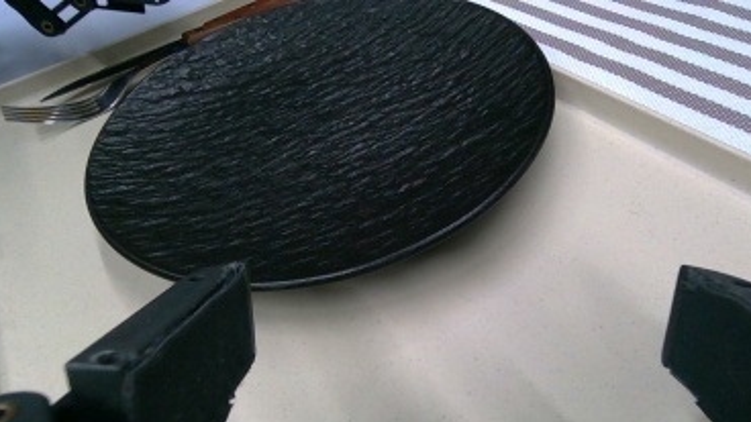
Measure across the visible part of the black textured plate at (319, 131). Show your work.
Actual size ≈ 20.4 cm
Edges: (93, 215), (548, 64)
Apparent size = √((548 - 93)² + (215 - 64)²) = 479 px
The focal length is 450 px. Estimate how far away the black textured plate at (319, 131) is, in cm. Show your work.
Distance from the camera = focal length · actual size / apparent size = 450 · 20.4 / 479 = 19.2 cm
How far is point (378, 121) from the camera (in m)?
0.204
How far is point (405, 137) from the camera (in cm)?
19.4
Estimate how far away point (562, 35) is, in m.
0.255
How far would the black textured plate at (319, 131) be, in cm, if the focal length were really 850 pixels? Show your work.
Distance from the camera = focal length · actual size / apparent size = 850 · 20.4 / 479 = 36.2 cm
